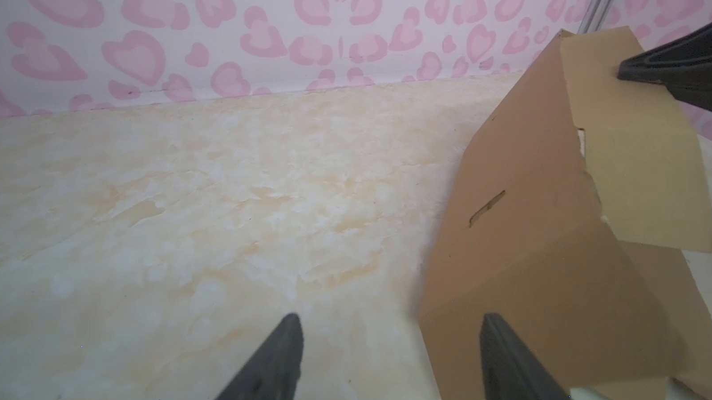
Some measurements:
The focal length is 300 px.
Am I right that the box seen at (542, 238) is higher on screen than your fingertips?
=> yes
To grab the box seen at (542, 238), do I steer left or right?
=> right
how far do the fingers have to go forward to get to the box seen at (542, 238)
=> ~4.6 cm
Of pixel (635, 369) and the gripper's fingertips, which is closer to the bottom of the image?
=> pixel (635, 369)
